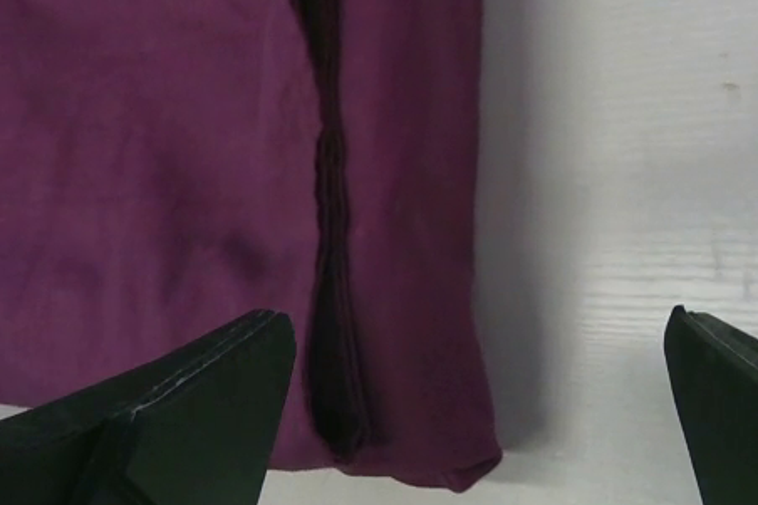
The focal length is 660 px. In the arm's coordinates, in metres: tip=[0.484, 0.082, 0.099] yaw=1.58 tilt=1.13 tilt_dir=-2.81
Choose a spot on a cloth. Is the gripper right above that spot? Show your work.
Cloth: pixel (212, 113)
Spot straight below the gripper: (615, 325)
Error right in the picture ≈ -0.165 m
Error up in the picture ≈ 0.093 m
Picture right, in the arm's axes = (cos(yaw), sin(yaw)) = (cos(1.58), sin(1.58)) = (-0.009, 1.000)
Picture up, in the arm's axes = (-sin(yaw), cos(yaw)) = (-1.000, -0.009)
Move = error right × picture right + error up × picture up = -0.165 × (-0.009, 1.000) + 0.093 × (-1.000, -0.009) = (-0.092, -0.166) m
Target = tip + move = (0.484, 0.082) + (-0.092, -0.166) = (0.392, -0.084) m
Distance to move = √((-0.092)² + (-0.166)²) = 0.190 m
Lined up (within 0.02 m)? 0.190 ≥ 0.02, so no
